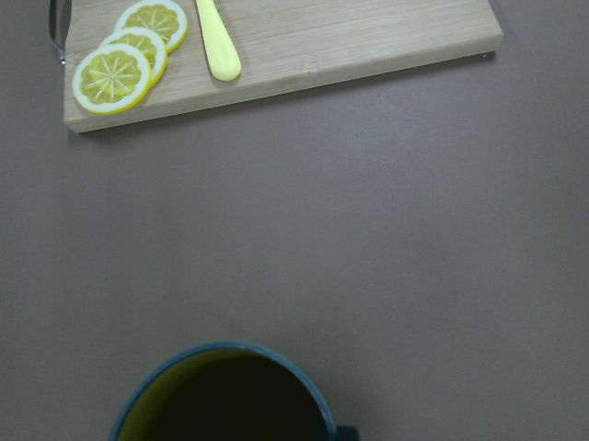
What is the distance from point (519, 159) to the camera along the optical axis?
29.3cm

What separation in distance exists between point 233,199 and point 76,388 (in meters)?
0.15

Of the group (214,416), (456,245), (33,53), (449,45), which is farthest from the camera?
(33,53)

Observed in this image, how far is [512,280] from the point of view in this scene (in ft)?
0.87

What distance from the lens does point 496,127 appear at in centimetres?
30.3

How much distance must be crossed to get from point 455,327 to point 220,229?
16.3 centimetres

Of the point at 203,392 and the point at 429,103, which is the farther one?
the point at 429,103

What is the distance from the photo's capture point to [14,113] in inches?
13.34

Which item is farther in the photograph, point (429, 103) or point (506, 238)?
point (429, 103)

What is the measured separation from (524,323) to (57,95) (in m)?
0.38

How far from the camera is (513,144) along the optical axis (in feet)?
0.97

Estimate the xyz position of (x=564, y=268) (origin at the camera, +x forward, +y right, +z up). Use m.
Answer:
(0.266, 0.168, -0.031)

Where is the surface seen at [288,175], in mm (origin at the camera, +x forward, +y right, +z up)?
(302, -5, 31)

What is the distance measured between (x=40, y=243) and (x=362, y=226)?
0.22 metres

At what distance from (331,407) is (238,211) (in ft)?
0.45

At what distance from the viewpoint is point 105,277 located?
286mm

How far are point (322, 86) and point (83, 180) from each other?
19.2 centimetres

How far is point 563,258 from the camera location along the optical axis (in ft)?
0.88

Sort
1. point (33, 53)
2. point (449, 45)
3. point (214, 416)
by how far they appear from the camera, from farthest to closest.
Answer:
point (33, 53), point (449, 45), point (214, 416)

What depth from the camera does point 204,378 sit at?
23.6cm

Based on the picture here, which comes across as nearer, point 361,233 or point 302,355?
point 302,355

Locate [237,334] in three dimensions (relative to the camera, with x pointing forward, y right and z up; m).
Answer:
(0.266, -0.036, -0.072)

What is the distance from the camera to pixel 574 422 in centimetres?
23.6
